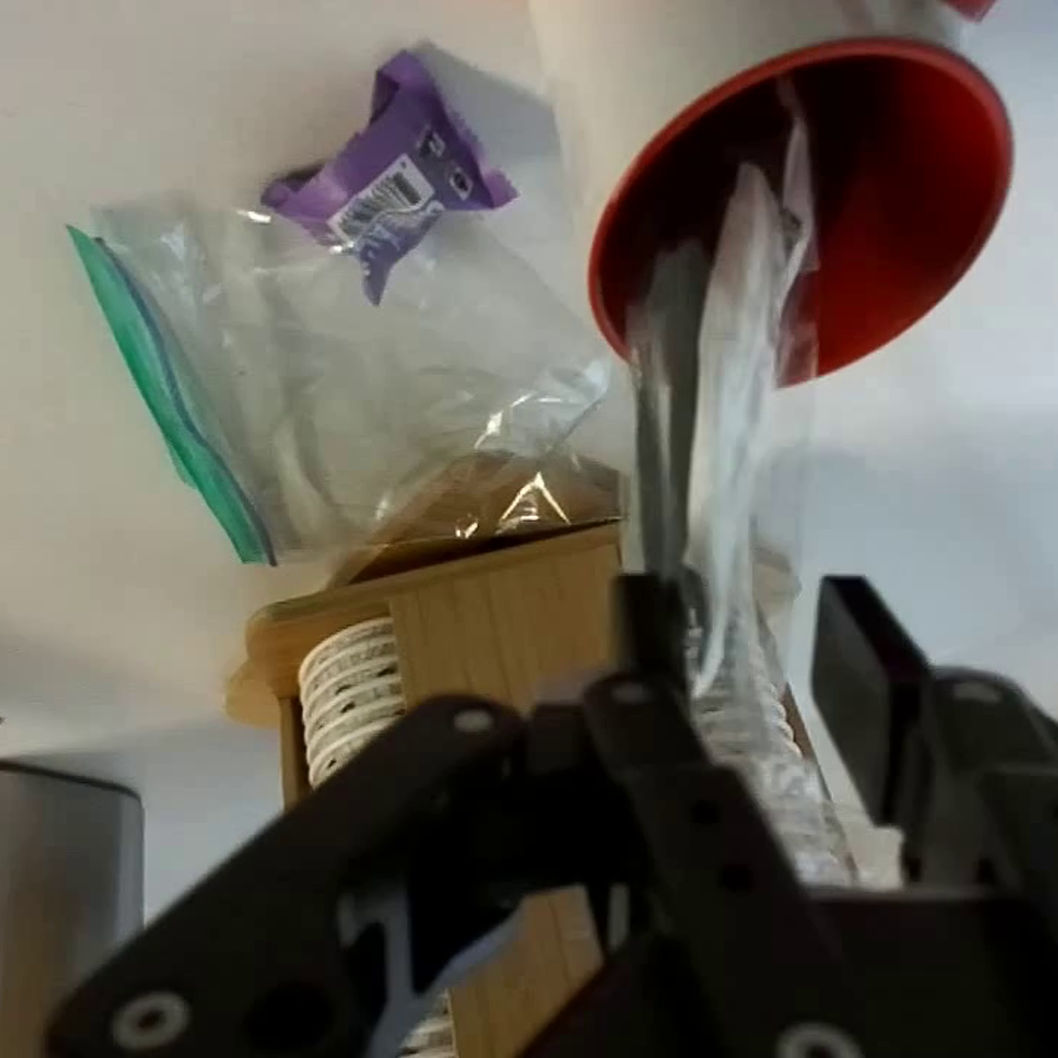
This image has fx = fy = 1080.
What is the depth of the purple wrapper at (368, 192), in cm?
29.3
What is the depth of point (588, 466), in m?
0.42
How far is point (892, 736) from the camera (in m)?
0.14
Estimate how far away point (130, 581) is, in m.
0.44
